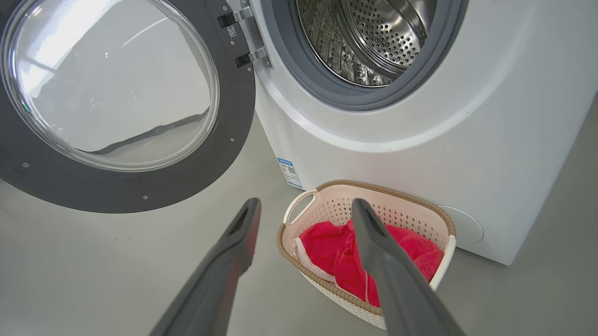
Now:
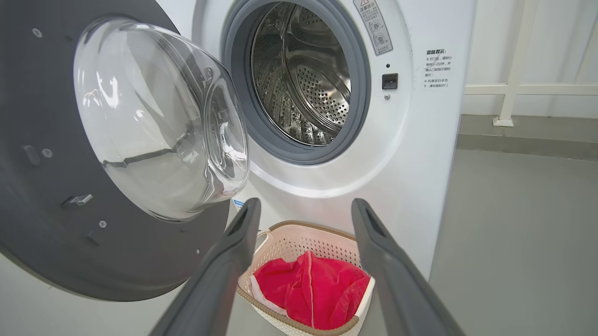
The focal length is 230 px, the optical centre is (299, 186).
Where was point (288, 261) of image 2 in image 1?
[336, 225]
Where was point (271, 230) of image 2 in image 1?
[318, 190]
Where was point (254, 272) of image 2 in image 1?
[300, 235]
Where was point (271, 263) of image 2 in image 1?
[318, 226]
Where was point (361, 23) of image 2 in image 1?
out of view
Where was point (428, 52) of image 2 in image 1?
out of view
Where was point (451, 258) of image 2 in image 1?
[543, 232]
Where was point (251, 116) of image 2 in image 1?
[295, 53]
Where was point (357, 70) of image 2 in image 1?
out of view
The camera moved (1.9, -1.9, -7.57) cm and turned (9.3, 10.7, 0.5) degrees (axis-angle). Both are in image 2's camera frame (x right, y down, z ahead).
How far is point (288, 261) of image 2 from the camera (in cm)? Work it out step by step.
Match in image 1: (336, 225)
Lens distortion: small
Corrected for the turn = (336, 225) rotated by (-9.3, -10.7, -0.5) degrees = (294, 264)
Shift in x = 294 - 288 = 6 px, too small to triangulate
Depth by eye ≈ 64.5 cm
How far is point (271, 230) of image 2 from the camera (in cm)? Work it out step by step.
Match in image 1: (318, 190)
Lens distortion: small
Corrected for the turn = (318, 190) rotated by (-9.3, -10.7, -0.5) degrees = (275, 228)
Shift in x = 275 - 271 = 4 px, too small to triangulate
Depth by eye ≈ 61.5 cm
